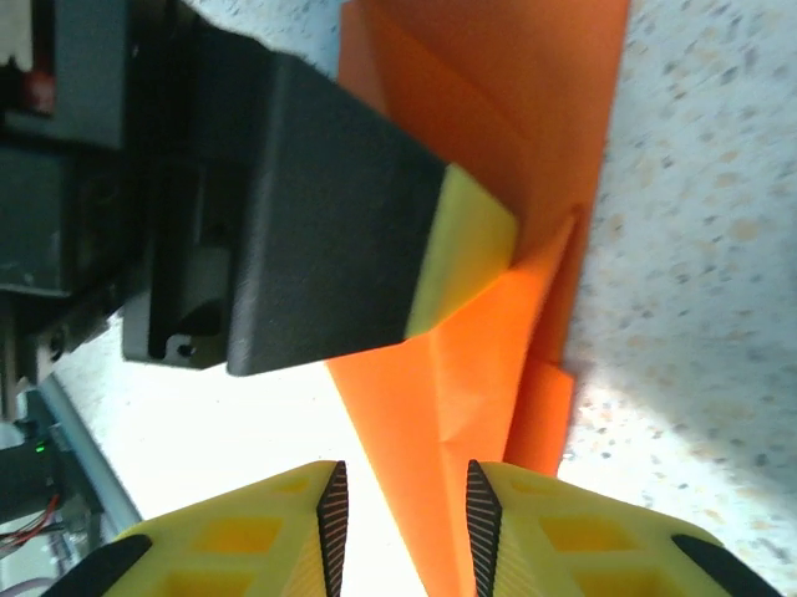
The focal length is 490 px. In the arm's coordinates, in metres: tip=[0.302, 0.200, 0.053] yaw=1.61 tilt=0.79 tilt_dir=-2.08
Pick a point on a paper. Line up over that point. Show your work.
Paper: at (498, 361)
Spot straight below the gripper: (523, 423)
Offset right in the image ≈ -0.007 m
Offset up in the image ≈ 0.015 m
Image right, in the arm's axes = (cos(yaw), sin(yaw)) = (cos(1.61), sin(1.61)) = (-0.039, 0.999)
Image up, in the arm's axes = (-sin(yaw), cos(yaw)) = (-0.999, -0.039)
Move = offset right * image right + offset up * image up = -0.007 * (-0.039, 0.999) + 0.015 * (-0.999, -0.039) = (-0.015, -0.008) m
New position = tip + move = (0.302, 0.200) + (-0.015, -0.008) = (0.287, 0.192) m
Length of the move = sqrt((-0.015)^2 + (-0.008)^2) = 0.017 m
Lined up already (within 0.02 m)? 0.017 < 0.02, so yes
